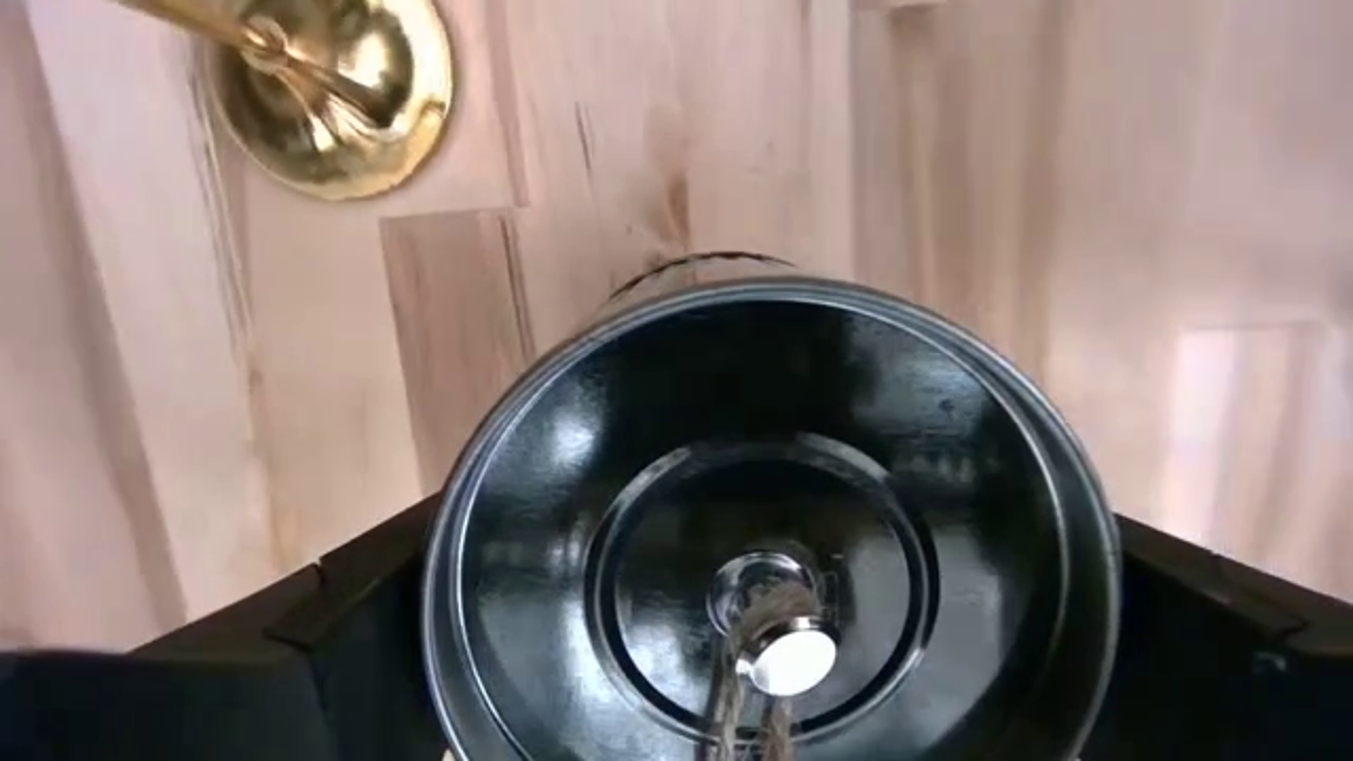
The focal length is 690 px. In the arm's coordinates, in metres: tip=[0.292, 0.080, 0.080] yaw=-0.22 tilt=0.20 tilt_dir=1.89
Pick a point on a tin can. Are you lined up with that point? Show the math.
Tin can: pixel (766, 552)
Going straight down, the gripper lands at: (756, 498)
Offset right in the picture ≈ 0.001 m
Offset up in the picture ≈ 0.003 m
Picture right, in the arm's axes = (cos(yaw), sin(yaw)) = (cos(-0.22), sin(-0.22)) = (0.976, -0.218)
Picture up, in the arm's axes = (-sin(yaw), cos(yaw)) = (0.218, 0.976)
Move = offset right × picture right + offset up × picture up = 0.001 × (0.976, -0.218) + 0.003 × (0.218, 0.976) = (0.002, 0.003) m
Target = tip + move = (0.292, 0.080) + (0.002, 0.003) = (0.294, 0.083) m
Length of the move = √(0.002² + 0.003²) = 0.004 m
Lined up (within 0.02 m)? 0.004 < 0.02, so yes
